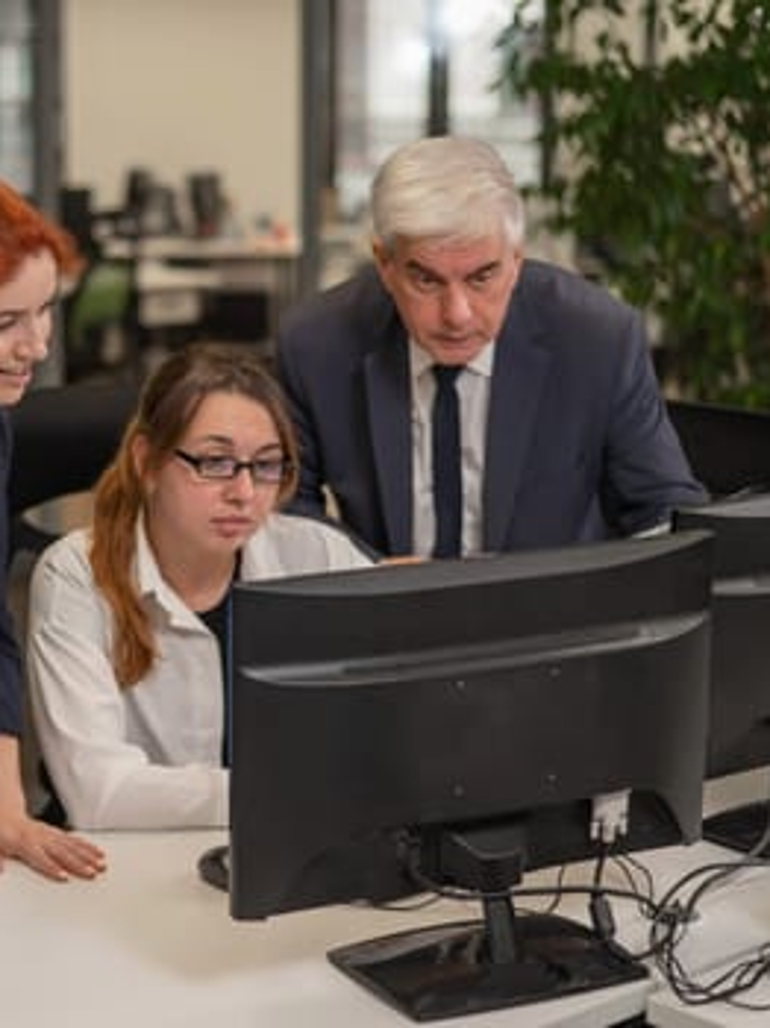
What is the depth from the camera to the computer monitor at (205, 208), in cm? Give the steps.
Opposite edges: (203, 170), (213, 237)
Physical span across the view ≈ 34.4 cm
Span in the image = √((213 - 203)² + (237 - 170)²) = 68 px
Focal length ≈ 1990 px
Depth = focal length × physical span / span in the image = 1990 × 34.4 / 68 = 1006.7 cm
